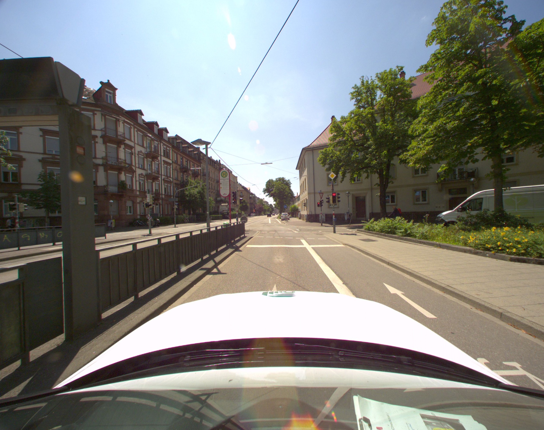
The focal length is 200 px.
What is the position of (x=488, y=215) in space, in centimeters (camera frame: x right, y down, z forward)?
(813, 5, 780)

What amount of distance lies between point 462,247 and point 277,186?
52361 millimetres

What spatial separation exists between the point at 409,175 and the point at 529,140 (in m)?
17.6

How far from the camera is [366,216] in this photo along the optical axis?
26.2 meters

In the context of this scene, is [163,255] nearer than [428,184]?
Yes

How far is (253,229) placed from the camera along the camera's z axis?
65.5 ft

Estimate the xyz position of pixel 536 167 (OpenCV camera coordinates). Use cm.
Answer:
(2135, -372, 1670)

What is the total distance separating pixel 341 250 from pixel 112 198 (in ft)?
102

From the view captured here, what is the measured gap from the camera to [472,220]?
800 cm

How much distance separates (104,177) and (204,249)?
95.2 ft

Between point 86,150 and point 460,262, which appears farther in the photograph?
point 460,262

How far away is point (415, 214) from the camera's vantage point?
22734 mm

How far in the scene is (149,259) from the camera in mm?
3780

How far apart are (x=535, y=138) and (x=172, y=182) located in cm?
4629

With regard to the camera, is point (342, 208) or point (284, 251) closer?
point (284, 251)

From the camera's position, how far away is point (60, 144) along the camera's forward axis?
2294 mm

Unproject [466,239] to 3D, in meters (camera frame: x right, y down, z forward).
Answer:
(6.22, 0.84, 6.65)

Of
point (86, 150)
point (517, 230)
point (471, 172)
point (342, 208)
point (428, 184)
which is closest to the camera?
point (86, 150)

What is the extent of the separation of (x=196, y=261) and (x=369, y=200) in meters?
24.1

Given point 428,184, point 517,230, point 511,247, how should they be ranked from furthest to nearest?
point 428,184, point 517,230, point 511,247

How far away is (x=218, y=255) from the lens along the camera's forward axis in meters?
6.97

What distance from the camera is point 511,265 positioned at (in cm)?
476

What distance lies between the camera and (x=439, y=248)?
7193 millimetres
